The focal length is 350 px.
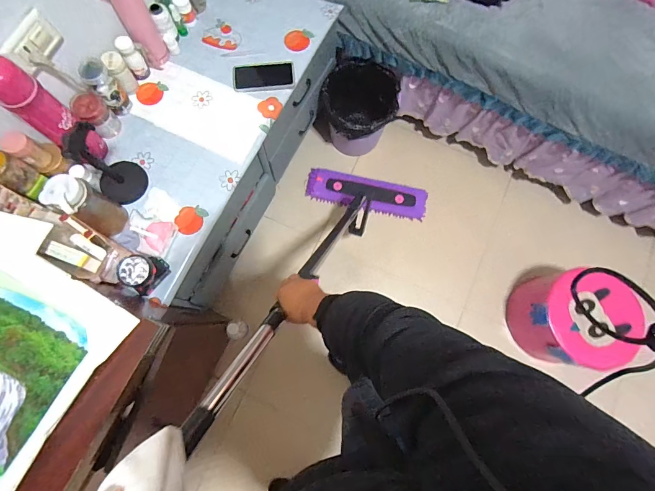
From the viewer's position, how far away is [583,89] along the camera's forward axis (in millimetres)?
992

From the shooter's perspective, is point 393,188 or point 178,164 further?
point 393,188

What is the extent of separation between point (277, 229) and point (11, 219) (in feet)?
2.69

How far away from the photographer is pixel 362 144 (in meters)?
1.42

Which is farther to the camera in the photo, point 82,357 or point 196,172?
point 196,172

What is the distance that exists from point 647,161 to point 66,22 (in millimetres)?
1589

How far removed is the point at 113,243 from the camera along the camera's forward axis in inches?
31.50

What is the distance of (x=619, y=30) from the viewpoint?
1003 millimetres

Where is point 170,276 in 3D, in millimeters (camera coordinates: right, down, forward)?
(-380, 76, 849)

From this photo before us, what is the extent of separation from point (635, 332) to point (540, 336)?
26.8cm

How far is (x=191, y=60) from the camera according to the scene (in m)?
0.99

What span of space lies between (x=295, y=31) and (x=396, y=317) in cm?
96.9

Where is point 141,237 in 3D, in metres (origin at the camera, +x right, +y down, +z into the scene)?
(-0.433, -0.019, 0.812)

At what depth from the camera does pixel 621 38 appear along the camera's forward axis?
39.03 inches

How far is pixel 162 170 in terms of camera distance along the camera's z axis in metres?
0.91

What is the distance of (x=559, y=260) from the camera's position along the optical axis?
1.55m

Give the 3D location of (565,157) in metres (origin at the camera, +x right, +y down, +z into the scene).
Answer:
(0.830, -0.305, 1.217)

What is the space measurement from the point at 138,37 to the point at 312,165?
0.73 m

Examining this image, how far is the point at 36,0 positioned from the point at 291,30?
58.6 centimetres

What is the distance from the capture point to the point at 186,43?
1.00 metres

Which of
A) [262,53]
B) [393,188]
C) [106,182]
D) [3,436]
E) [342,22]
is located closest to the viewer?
[3,436]

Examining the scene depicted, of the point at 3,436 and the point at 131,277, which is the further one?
the point at 131,277

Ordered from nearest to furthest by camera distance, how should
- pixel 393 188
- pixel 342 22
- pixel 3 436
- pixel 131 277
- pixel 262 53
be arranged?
1. pixel 3 436
2. pixel 131 277
3. pixel 262 53
4. pixel 342 22
5. pixel 393 188
